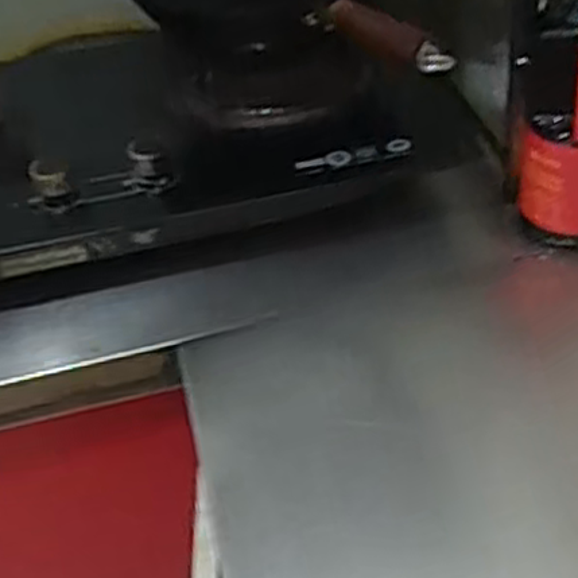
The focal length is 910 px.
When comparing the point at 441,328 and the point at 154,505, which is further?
the point at 154,505

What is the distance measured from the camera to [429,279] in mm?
854

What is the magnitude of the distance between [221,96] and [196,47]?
0.061 meters

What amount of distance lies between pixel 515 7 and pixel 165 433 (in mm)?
550

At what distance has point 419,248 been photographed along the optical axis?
0.879m

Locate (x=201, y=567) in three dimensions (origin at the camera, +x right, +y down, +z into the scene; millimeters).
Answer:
(-74, 236, 760)

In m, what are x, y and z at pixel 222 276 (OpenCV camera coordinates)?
(-0.065, -0.011, 0.922)

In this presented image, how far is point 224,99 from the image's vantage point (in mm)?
989

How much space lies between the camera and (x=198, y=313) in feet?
2.900

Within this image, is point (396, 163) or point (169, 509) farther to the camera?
point (169, 509)

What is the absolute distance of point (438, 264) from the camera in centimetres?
86.0

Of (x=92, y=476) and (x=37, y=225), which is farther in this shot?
(x=92, y=476)

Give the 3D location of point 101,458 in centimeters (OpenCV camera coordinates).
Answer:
(-20.1, 18.4, 98.5)

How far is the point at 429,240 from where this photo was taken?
0.883 metres

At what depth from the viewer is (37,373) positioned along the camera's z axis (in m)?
0.857

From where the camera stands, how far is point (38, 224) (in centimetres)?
90.6

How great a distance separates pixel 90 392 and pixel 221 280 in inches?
6.58

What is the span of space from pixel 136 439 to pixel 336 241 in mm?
299

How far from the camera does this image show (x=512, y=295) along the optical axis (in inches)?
32.92

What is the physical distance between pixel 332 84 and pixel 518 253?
0.899 feet

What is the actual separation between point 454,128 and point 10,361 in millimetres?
540
